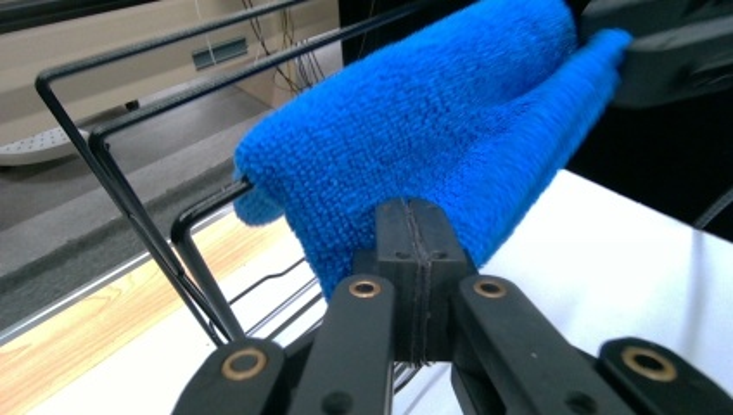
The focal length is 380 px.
The real-world distance between the spot at pixel (73,284) and the cloth at (433,147) is approximately 1.331 meters.
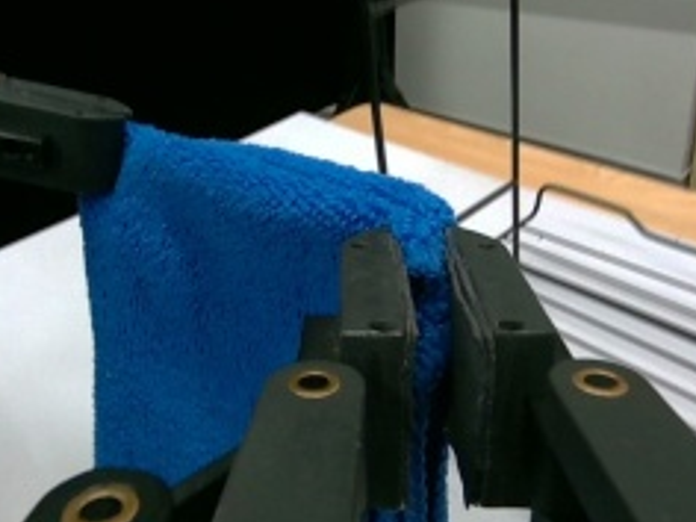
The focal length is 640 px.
The real-world distance between the spot at pixel (555,166) and the spot at pixel (544,54) is approximately 1.115 meters.
